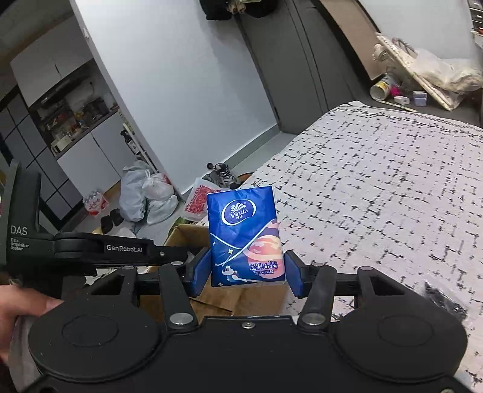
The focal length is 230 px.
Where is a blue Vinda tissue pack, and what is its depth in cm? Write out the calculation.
Position in the image: (244, 239)
Endpoints: (209, 240), (279, 233)
Size in the image = √((279 − 209)² + (240 − 233)²) = 70 px
Physical size ≈ 4.4 cm
Distance from the camera = focal length × physical size ÷ size in the image = 230 × 4.4 ÷ 70 = 14.5 cm
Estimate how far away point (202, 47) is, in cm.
117.1
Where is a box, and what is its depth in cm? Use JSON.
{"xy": [187, 239], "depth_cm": 33.3}
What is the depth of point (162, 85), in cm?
113.0
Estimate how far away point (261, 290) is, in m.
0.221
